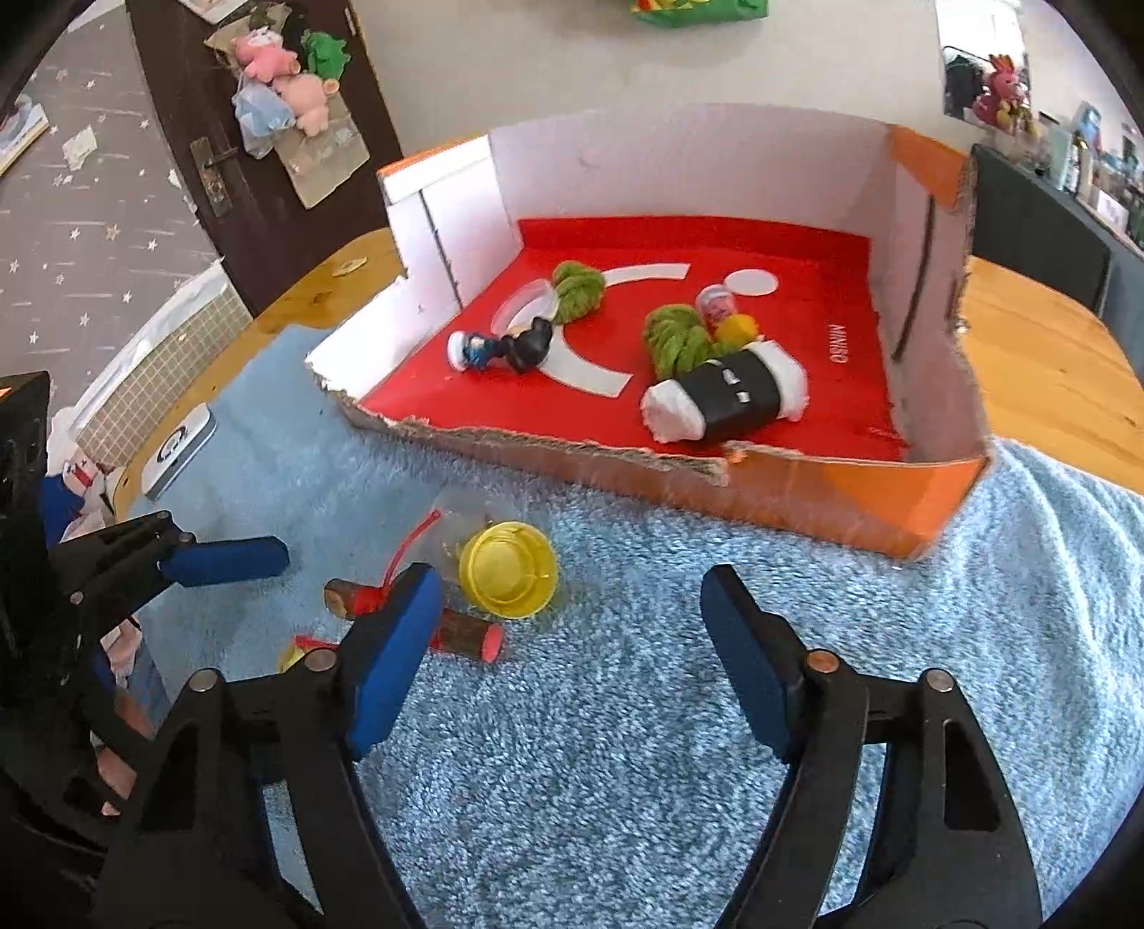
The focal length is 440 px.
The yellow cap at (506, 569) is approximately 1.2 inches in width.
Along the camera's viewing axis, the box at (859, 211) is 7.6 inches out.
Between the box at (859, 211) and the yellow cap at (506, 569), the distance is 10.8 inches.
